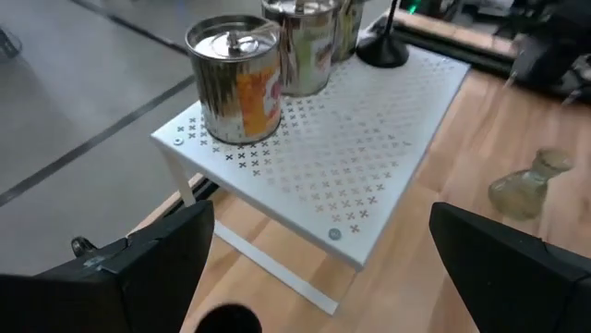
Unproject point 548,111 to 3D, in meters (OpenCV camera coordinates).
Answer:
(0.491, -0.113, 0.578)

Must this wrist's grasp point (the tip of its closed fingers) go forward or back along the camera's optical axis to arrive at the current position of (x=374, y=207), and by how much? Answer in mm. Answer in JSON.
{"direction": "forward", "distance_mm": 137}

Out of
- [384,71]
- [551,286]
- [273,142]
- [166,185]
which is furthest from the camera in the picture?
[166,185]

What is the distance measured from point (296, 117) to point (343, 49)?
0.400 ft

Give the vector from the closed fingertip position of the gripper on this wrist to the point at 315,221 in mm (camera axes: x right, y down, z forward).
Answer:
(4, 22, 127)

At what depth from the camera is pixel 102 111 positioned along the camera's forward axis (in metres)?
1.836

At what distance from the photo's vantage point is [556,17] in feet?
1.786

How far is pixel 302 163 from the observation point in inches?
10.83

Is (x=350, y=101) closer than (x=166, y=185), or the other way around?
(x=350, y=101)

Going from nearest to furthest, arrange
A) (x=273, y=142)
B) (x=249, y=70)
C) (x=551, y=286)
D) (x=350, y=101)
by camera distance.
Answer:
(x=551, y=286), (x=249, y=70), (x=273, y=142), (x=350, y=101)

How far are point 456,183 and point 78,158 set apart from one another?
1.818m

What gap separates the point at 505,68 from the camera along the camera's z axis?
63.9cm

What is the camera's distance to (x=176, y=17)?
2.627 metres

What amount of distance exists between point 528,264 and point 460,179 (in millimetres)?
446

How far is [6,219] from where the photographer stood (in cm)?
135.2

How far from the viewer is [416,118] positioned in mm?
318

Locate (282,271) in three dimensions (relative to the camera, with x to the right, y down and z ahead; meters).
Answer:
(-0.019, 0.126, 0.367)

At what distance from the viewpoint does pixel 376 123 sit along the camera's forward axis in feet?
1.024

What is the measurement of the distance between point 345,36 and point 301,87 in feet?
0.286

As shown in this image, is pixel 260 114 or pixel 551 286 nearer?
pixel 551 286

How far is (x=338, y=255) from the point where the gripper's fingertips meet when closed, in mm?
126

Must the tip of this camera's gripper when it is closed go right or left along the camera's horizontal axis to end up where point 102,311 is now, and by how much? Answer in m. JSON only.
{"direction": "left", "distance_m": 0.046}

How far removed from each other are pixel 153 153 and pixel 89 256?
1.720m

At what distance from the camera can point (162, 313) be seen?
74 millimetres

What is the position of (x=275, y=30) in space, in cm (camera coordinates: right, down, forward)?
(-1.8, -11.5, 24.8)

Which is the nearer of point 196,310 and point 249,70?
point 249,70

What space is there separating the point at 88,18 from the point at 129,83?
46.59 inches
